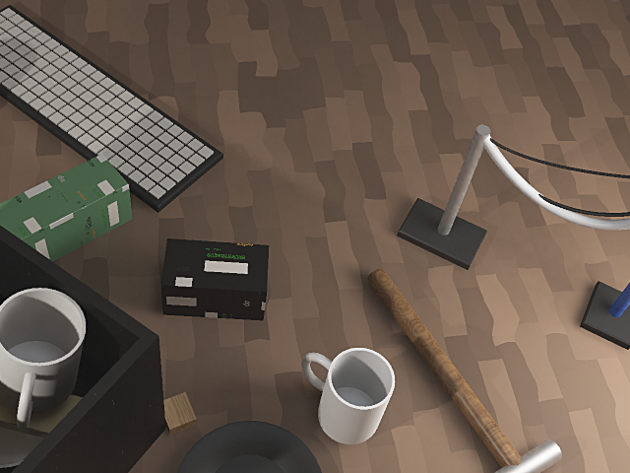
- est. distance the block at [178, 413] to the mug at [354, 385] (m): 0.209
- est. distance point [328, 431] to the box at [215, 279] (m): 0.221
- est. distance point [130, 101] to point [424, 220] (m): 0.453
